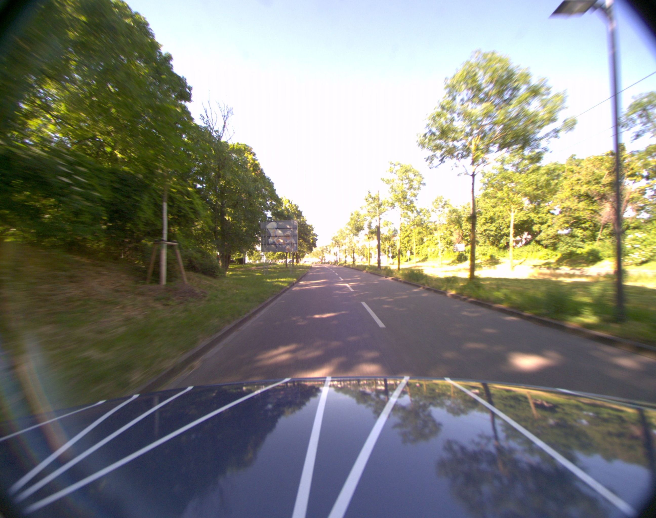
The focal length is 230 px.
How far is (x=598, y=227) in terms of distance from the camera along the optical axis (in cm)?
2395

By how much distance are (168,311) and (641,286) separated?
58.1ft

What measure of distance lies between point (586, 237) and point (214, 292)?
126 ft

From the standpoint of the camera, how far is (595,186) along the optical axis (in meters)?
21.2

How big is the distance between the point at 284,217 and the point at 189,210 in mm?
26244

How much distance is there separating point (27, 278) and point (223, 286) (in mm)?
5659

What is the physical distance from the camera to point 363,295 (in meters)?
10.2

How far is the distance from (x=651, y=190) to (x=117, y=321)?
41139 millimetres

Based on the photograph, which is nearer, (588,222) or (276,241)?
(276,241)

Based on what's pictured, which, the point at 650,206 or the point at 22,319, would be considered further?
the point at 650,206

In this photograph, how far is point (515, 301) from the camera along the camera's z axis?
6.66 meters

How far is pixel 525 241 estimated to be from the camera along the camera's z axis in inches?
1316

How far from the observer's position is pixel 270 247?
21908 mm

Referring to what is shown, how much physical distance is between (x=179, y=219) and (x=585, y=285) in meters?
17.3

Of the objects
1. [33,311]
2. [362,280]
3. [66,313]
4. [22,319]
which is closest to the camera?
[22,319]

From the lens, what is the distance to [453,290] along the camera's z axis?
979 cm

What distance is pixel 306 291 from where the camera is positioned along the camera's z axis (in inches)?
480

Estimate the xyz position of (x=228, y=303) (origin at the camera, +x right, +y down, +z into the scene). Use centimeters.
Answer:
(-308, 130, 707)

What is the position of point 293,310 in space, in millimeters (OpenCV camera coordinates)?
(-1191, 1639, 7655)

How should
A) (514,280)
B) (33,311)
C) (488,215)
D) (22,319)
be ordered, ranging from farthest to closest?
(488,215) → (514,280) → (33,311) → (22,319)

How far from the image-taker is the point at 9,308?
11.3 feet

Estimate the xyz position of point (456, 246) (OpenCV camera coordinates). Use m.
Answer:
(23.41, -2.73, 42.47)

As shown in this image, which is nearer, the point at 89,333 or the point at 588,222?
the point at 89,333
